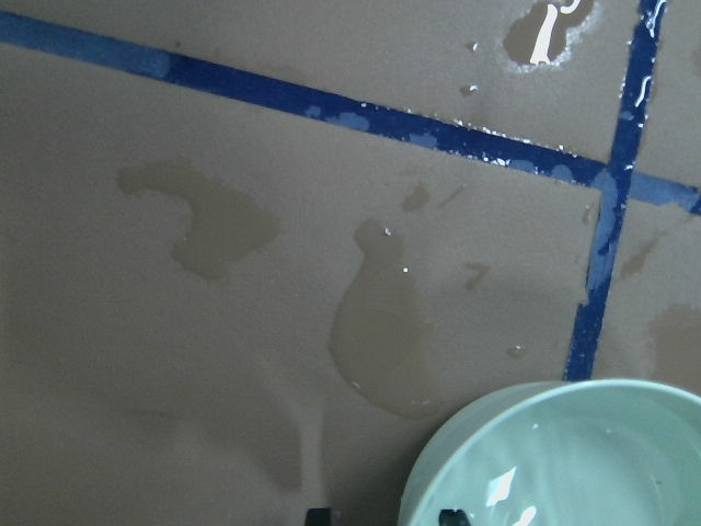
I'm wondering how far the spot at pixel 454,22 is from the spot at pixel 664,15. I need it in millimeters. about 77 millimetres
I'm wondering how far the spot at pixel 183,319 is from the spot at pixel 610,67. I need it in millimeters. about 171 millimetres
I'm wondering how far the spot at pixel 581,288 is from the spot at pixel 627,180. I need it in millimeters. about 42 millimetres
Tell me how far into the scene the spot at pixel 610,67 sits, measured from the camera. I need it in millimeters. about 179 millimetres
How far away does the spot at pixel 183,319 sit from the point where this was shot? I need it in millimeters. about 166 millimetres
What's the camera depth reading for the spot at pixel 664,15? I need it in millimeters. about 181 millimetres
does the spot at pixel 454,22 exceed 300 millimetres in distance from the camera
Return a boolean. false
How much distance separates the camera from the spot at pixel 581,288? I need it in millimeters. about 179 millimetres
